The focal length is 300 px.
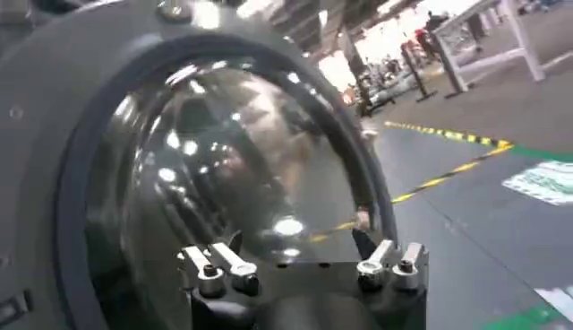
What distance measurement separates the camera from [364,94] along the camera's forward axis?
6134 mm
